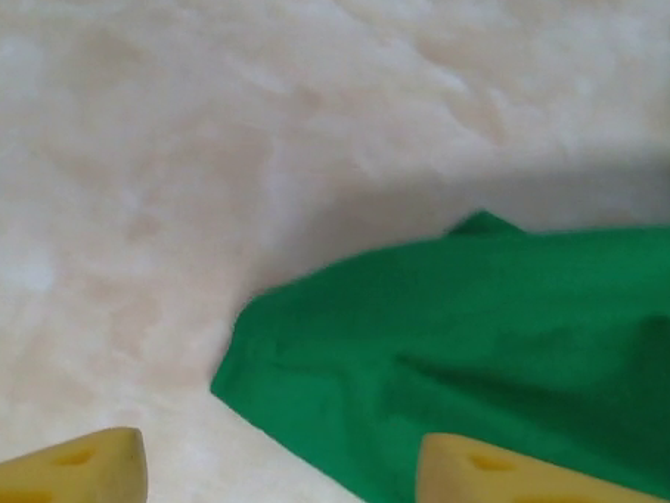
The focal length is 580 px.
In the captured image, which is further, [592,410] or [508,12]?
[508,12]

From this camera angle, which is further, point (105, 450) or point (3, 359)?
point (3, 359)

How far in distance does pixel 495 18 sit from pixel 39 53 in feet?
0.58

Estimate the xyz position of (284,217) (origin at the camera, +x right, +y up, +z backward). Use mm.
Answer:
(-19, 12, -213)

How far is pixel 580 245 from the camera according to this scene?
0.18 meters

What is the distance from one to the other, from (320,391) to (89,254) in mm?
98

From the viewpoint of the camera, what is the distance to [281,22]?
223 millimetres

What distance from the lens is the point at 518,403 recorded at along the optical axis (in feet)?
0.62

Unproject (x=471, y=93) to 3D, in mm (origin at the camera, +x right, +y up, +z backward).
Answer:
(51, 59, -223)

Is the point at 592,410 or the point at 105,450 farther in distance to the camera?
the point at 592,410

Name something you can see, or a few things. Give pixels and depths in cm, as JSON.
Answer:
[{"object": "t-shirt", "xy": [524, 334], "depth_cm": 19.1}, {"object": "pale table", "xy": [39, 111], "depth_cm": 21.3}]

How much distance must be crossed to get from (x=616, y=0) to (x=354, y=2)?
99mm

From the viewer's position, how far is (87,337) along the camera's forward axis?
0.20 metres

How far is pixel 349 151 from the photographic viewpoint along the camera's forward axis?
218 mm

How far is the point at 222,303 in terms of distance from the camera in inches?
8.19

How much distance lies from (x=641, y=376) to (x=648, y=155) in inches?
3.27

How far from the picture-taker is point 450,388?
0.619ft

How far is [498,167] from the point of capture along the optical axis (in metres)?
0.22
